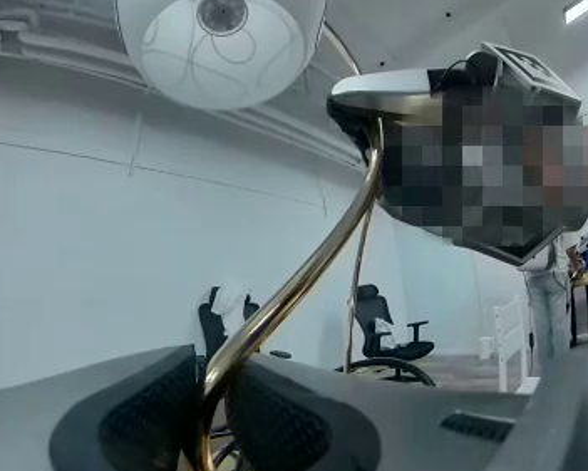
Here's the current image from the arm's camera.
The distance from the camera to the spot at pixel 134,185 is 176 centimeters.
The camera sees the spot at pixel 226,143 at a depth of 257 centimeters.
Of the spot at pixel 29,359 and the spot at pixel 268,168, the more remote from the camera is the spot at pixel 268,168.
From the camera's viewpoint, the farther of the spot at pixel 99,170 and the spot at pixel 428,61 is the spot at pixel 428,61.
Relative to the camera, the spot at pixel 248,150 sits at a depth of 276 centimeters.
The real-world distance between the spot at pixel 134,185 and the spot at pixel 29,359 is approximately 156 centimeters.
